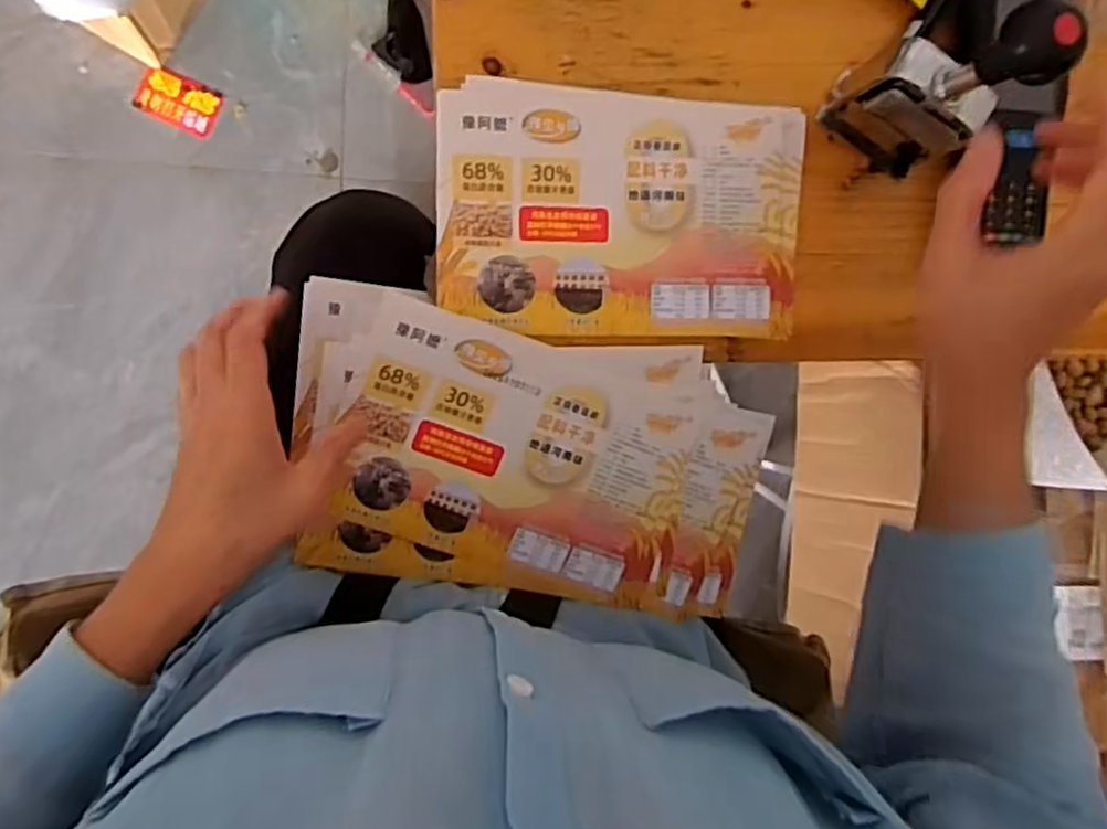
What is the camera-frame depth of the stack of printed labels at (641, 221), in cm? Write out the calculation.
Edges: (436, 204), (800, 204)
True span across the view ≈ 21.8 cm
Span in pixels = 800 − 436 = 364 px
Focal length ≈ 780 px
Depth = focal length × true span / span in pixels = 780 × 21.8 / 364 = 46.7 cm
